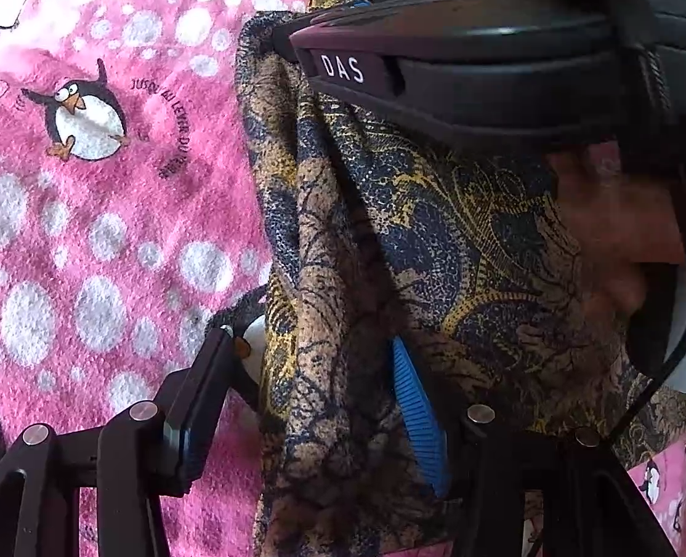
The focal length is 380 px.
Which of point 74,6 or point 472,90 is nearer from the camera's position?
point 472,90

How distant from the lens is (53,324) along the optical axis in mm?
85

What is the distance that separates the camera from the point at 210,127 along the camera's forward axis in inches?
5.32

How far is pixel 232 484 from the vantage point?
9.9 cm

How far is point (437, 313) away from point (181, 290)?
0.084m

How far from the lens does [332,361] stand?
100 mm

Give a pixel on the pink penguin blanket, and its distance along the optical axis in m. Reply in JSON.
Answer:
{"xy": [26, 231], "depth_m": 0.084}

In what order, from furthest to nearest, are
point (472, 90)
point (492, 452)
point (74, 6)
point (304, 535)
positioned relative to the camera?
1. point (74, 6)
2. point (304, 535)
3. point (492, 452)
4. point (472, 90)

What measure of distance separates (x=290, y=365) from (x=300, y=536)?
0.051m

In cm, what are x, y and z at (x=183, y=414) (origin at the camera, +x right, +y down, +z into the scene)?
(-3.5, 3.1, 7.5)

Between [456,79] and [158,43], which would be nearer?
[456,79]

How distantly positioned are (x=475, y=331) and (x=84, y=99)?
16.9 centimetres

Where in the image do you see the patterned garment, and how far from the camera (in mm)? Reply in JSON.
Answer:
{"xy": [414, 243], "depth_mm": 127}

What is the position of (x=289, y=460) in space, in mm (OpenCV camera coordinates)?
(-13, 49, 92)

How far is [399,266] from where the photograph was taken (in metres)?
0.126

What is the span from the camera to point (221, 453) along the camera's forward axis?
10.1 centimetres

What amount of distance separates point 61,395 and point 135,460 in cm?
4.4

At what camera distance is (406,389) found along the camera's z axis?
10.2cm

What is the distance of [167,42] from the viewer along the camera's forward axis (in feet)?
0.427
